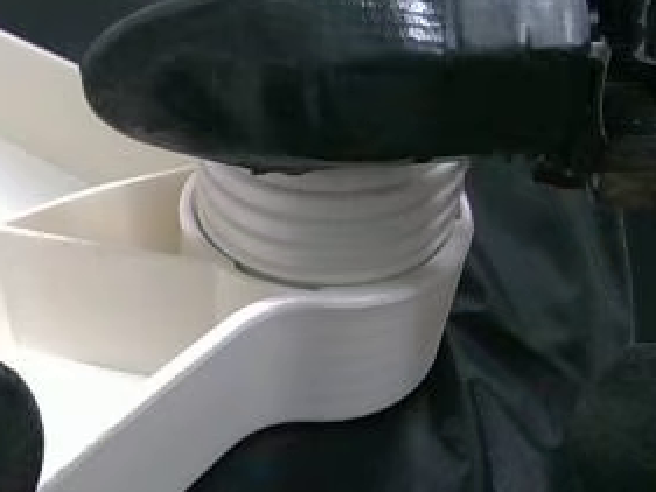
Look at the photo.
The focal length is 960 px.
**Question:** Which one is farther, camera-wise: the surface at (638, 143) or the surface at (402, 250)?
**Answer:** The surface at (402, 250) is farther.

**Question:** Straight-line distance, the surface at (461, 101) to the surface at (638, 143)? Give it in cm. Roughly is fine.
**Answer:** About 3cm, straight-line.

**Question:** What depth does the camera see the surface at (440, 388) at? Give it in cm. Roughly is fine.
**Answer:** It's about 20cm away.

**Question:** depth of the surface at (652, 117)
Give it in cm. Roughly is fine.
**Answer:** 14cm from the camera.

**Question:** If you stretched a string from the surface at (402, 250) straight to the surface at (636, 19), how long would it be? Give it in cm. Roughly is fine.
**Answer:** Estimated: 6cm.

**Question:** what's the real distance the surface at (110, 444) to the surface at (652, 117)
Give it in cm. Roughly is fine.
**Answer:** Looks like 9cm.

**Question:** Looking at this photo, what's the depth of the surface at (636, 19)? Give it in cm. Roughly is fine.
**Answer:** About 13cm from the camera.

